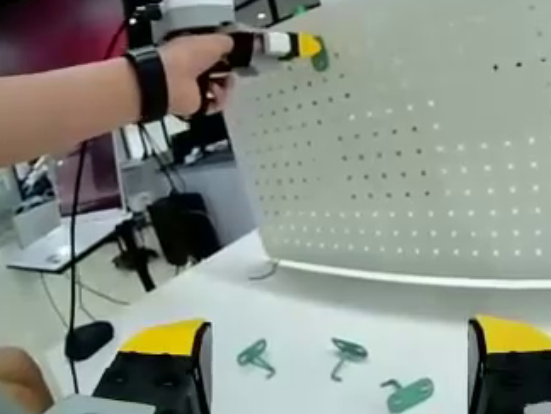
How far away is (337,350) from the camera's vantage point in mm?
376

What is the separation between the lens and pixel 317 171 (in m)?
0.490

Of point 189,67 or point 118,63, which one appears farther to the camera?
point 189,67

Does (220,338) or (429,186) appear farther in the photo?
(220,338)

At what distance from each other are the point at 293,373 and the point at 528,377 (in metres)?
0.329

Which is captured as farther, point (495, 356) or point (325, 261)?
point (325, 261)

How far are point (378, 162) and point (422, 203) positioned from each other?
73 mm

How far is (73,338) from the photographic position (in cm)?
47.9

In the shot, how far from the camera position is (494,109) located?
0.977 ft

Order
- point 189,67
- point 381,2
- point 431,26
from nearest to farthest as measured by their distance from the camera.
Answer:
1. point 189,67
2. point 431,26
3. point 381,2

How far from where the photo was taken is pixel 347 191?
0.468 m

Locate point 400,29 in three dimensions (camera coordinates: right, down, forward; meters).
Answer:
(0.129, -0.187, 0.331)

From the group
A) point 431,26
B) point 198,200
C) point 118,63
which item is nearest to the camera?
point 118,63

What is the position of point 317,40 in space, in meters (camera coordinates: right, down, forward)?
(0.047, -0.203, 0.404)

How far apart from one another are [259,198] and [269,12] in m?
4.012

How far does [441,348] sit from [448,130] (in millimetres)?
230

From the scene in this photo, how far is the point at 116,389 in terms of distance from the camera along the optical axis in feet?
0.245

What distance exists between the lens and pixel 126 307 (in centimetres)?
62.0

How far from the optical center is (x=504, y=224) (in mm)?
336

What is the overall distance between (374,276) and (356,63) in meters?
0.295

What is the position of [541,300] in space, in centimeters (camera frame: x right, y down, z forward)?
(28.3, 11.6, 30.8)

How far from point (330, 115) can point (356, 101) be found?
0.043 m

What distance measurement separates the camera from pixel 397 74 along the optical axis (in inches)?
13.98
